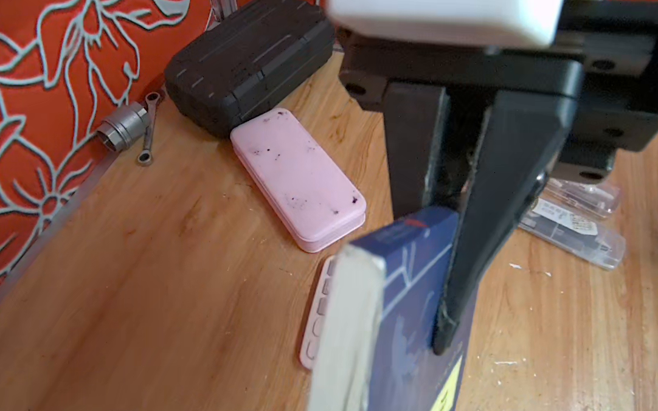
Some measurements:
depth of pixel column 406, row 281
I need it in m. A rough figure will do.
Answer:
That's 0.09 m.
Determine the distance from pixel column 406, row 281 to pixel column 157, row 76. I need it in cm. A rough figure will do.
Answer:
Estimated: 68 cm.
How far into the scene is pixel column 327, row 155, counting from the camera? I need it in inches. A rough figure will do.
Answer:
20 in from the camera.
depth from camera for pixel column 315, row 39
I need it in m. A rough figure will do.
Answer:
The camera is 0.60 m from pixel column 315, row 39.
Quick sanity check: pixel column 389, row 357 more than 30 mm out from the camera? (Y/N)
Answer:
Y
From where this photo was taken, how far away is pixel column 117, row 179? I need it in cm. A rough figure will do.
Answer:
53 cm, roughly.
